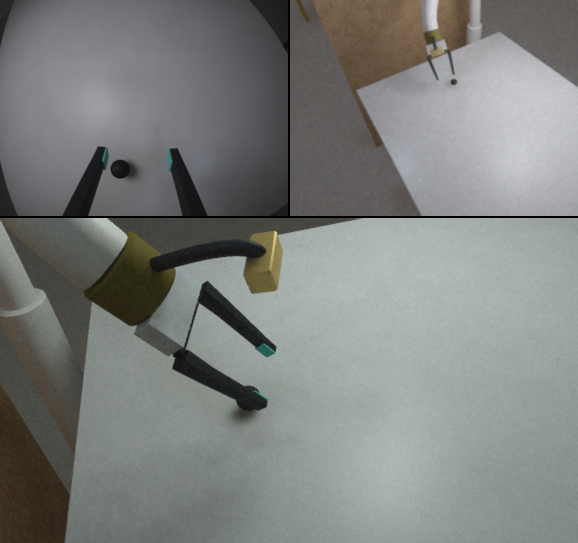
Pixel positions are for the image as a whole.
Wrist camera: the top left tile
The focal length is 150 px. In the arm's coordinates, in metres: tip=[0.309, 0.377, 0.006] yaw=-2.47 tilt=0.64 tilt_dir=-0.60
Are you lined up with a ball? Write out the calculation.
Ball: pixel (120, 169)
Going straight down, the gripper lands at: (149, 144)
Error right in the picture ≈ -0.041 m
Error up in the picture ≈ -0.039 m
Picture right, in the arm's axes = (cos(yaw), sin(yaw)) = (cos(-2.47), sin(-2.47)) = (-0.783, -0.622)
Picture up, in the arm's axes = (-sin(yaw), cos(yaw)) = (0.622, -0.783)
Move = error right * picture right + error up * picture up = -0.041 * (-0.783, -0.622) + (-0.039) * (0.622, -0.783) = (0.008, 0.056) m
Target = tip + move = (0.309, 0.377) + (0.008, 0.056) = (0.317, 0.433) m
Distance to move = sqrt(0.008^2 + 0.056^2) = 0.057 m
Lined up (within 0.02 m)? 0.057 >= 0.02, so no
